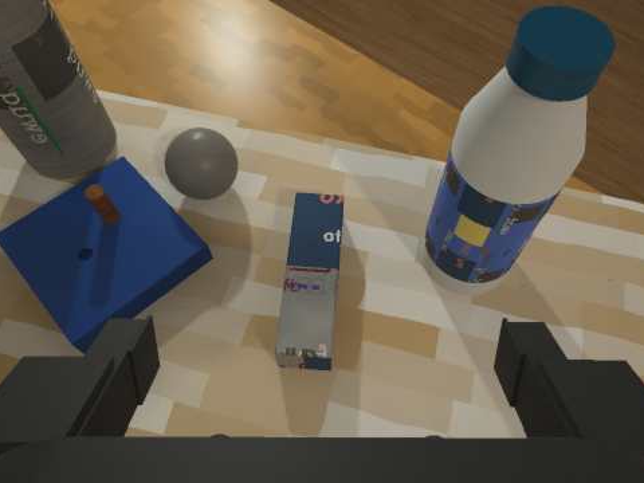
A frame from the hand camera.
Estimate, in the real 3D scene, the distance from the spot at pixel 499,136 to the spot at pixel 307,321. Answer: Around 0.12 m.
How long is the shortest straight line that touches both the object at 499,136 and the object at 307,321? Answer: Around 0.04 m.
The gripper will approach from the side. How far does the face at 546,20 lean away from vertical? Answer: Around 90 degrees.
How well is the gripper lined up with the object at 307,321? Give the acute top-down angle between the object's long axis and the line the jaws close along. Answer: Around 86 degrees.
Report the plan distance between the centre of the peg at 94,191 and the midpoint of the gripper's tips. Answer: Around 0.16 m.
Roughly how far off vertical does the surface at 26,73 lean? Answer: Around 0 degrees.
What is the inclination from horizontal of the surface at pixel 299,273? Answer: Around 0 degrees.
